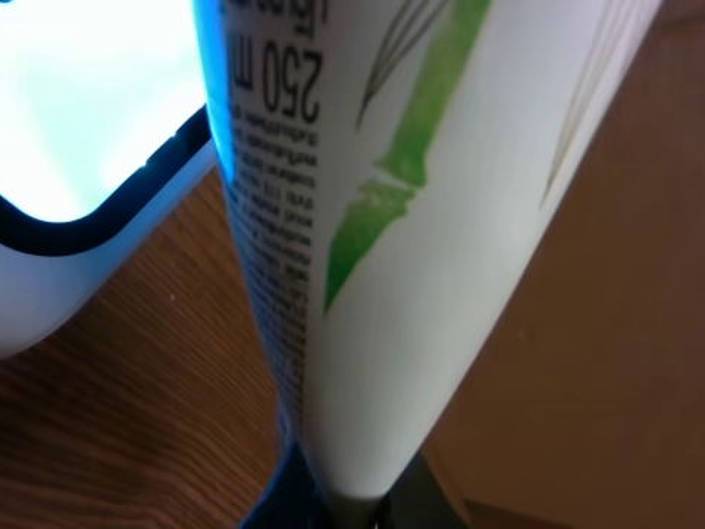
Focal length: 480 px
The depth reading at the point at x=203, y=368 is 8.3 inches.
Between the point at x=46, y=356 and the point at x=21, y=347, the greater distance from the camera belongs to the point at x=46, y=356.
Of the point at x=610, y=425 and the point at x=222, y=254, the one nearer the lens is the point at x=222, y=254.
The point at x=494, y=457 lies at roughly 18.0 inches from the camera.
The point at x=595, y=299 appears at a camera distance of 10.2 inches.
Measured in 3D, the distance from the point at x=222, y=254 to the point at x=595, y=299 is 7.8 inches.
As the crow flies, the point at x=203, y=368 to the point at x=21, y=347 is 4.7 inches.
